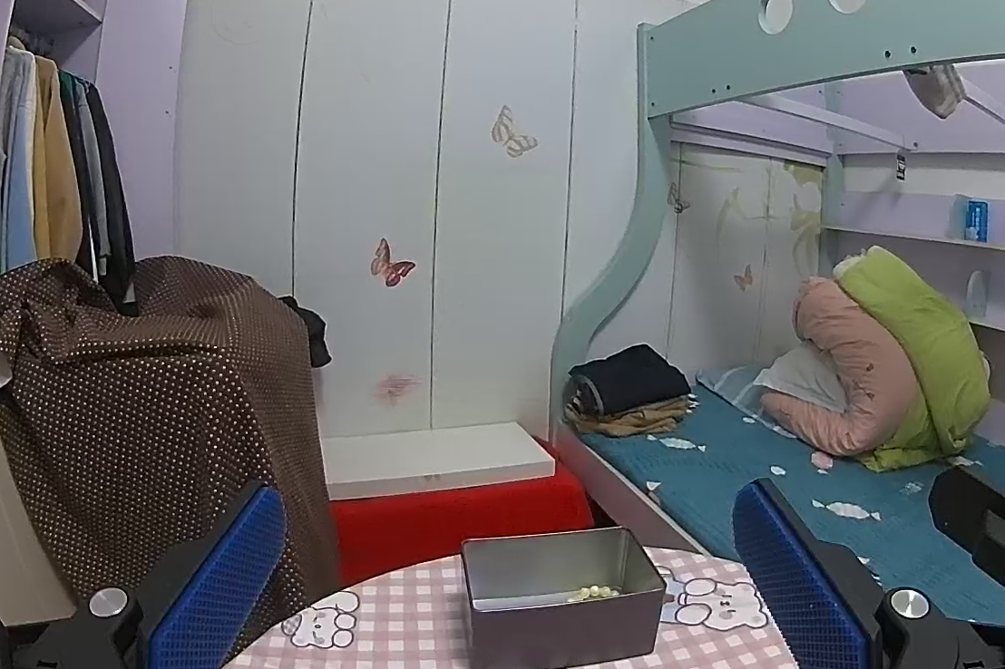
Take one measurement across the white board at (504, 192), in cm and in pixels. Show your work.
True size ≈ 38.9 cm
Endpoints: (438, 189), (566, 195)
Size in pixels = √((566 - 438)² + (195 - 189)²) = 128 px
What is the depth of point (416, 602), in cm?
44.6
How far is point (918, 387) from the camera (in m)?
1.222
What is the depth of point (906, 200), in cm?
161.8
